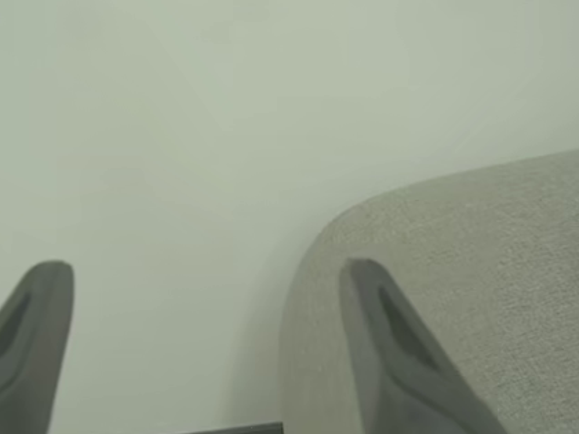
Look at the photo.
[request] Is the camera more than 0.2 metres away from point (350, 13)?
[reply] yes
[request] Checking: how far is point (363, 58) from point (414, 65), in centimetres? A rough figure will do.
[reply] Looks like 3 centimetres.
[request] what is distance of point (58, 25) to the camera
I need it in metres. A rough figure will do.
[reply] Depth: 0.43 metres.
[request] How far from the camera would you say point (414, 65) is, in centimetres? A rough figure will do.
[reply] 46 centimetres.
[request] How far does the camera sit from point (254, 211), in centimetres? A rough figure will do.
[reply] 51 centimetres from the camera.
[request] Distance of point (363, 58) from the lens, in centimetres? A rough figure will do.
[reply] It's roughly 46 centimetres from the lens.
